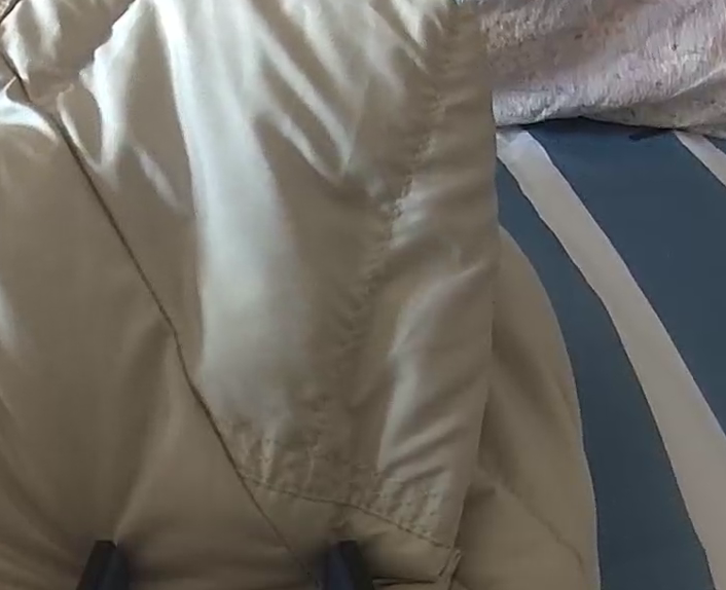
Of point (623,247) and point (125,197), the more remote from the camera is point (623,247).
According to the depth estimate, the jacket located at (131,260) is 110 mm from the camera.
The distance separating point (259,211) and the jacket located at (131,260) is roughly 26 mm.
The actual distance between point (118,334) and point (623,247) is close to 225 mm.
